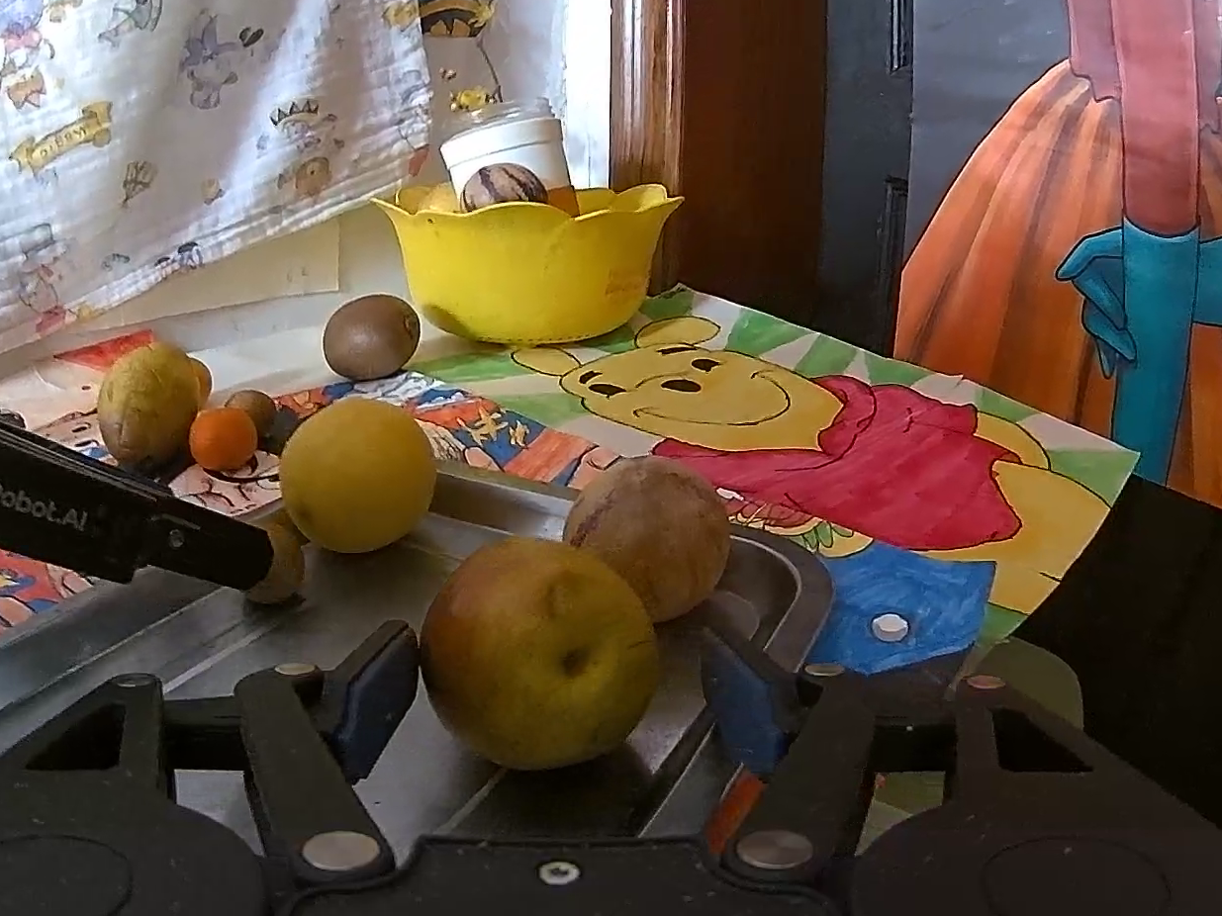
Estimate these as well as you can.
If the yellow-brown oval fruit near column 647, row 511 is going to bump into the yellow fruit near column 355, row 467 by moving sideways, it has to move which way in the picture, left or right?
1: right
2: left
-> 2
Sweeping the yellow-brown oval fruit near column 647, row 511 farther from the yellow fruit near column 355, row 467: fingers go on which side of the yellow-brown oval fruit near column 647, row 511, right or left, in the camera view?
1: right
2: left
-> 2
